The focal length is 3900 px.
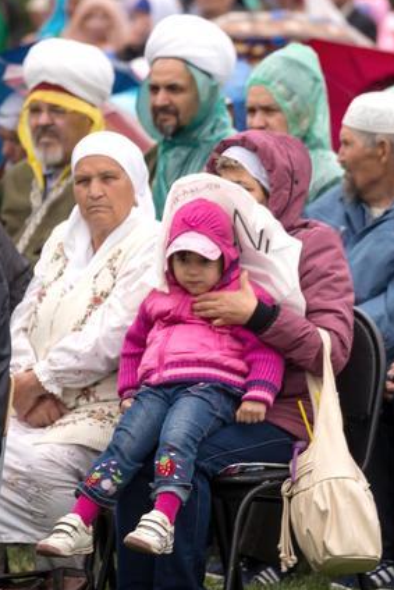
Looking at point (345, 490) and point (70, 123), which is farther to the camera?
point (70, 123)

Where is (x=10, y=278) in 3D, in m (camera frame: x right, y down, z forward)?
(-0.68, -0.06, 14.30)

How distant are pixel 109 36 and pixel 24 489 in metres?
13.2

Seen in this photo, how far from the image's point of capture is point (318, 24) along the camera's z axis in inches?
946

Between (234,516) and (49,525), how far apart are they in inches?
26.0

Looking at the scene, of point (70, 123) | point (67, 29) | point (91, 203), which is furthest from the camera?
point (67, 29)

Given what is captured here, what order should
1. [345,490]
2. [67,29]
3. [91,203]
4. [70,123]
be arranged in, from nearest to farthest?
[345,490], [91,203], [70,123], [67,29]

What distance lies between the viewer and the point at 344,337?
12488 mm

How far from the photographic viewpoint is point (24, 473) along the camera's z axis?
13.1 metres

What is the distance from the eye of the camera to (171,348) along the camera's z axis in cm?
1235

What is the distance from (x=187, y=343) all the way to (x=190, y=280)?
7.9 inches

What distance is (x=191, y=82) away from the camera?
16110 millimetres

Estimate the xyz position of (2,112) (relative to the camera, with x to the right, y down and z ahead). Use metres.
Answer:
(-0.94, -0.88, 18.84)

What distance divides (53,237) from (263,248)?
194 cm

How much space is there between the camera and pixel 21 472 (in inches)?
515

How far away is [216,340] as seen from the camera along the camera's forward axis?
40.5 ft

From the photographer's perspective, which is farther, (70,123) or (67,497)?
(70,123)

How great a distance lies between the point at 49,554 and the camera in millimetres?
11709

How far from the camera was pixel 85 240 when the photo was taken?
1400 centimetres

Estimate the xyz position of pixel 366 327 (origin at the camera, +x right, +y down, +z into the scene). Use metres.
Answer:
(0.56, 0.11, 12.76)

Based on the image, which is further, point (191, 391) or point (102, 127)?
point (102, 127)

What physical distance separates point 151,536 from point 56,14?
17.8 metres

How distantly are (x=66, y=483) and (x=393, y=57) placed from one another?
7.31 m
